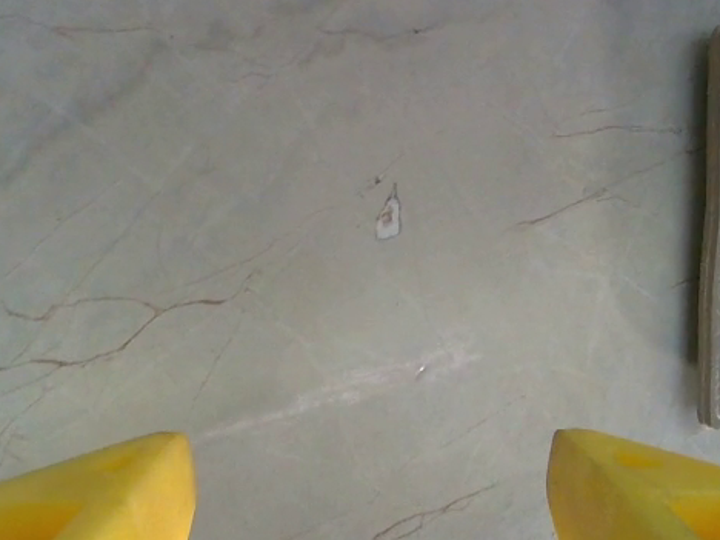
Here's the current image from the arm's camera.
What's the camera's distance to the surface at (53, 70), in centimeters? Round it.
around 10 cm

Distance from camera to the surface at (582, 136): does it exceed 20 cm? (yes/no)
no

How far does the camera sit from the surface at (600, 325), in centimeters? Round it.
around 15 cm

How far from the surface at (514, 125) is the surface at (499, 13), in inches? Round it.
around 1 in

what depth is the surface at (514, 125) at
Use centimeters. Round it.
around 13 cm

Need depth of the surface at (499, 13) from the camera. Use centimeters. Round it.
around 12 cm

